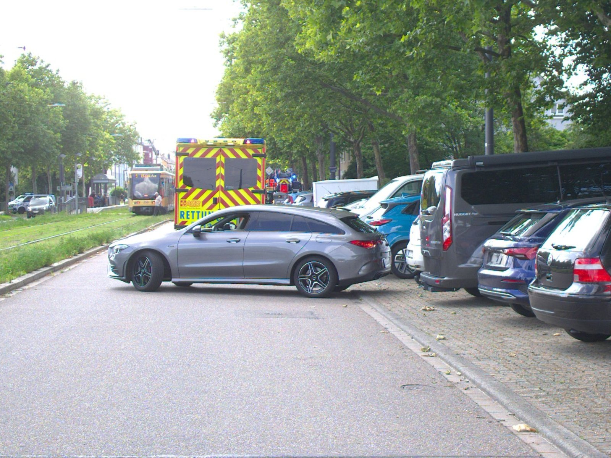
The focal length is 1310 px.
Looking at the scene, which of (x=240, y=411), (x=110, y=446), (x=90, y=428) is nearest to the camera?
(x=110, y=446)

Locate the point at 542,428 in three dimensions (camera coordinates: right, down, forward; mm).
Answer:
(1603, 1345, 8862)

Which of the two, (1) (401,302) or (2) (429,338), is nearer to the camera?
(2) (429,338)

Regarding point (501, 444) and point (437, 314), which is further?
point (437, 314)

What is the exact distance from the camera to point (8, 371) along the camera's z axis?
1141 cm

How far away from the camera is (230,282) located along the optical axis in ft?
68.4

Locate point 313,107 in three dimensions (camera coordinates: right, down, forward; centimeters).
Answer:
(36, -555, 6015)

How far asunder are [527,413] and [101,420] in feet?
9.89

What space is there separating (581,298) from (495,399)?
6.52 feet

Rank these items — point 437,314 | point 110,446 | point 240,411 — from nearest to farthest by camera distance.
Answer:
point 110,446
point 240,411
point 437,314

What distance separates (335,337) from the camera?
48.0 ft

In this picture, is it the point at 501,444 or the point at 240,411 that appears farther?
the point at 240,411

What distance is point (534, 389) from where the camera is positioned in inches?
406

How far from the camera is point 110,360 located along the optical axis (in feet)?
40.3

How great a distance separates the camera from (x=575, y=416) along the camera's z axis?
9.13 meters

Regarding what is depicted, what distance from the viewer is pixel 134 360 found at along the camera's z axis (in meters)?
12.2

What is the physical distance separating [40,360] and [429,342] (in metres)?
4.21

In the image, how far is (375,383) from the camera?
11108mm

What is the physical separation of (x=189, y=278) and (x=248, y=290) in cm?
111

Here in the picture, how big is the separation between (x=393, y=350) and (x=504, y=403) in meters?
3.41

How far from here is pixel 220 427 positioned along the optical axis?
879 cm

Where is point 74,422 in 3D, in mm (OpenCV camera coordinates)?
(-1570, 1307, 8920)

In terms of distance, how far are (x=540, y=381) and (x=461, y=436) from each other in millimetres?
2346
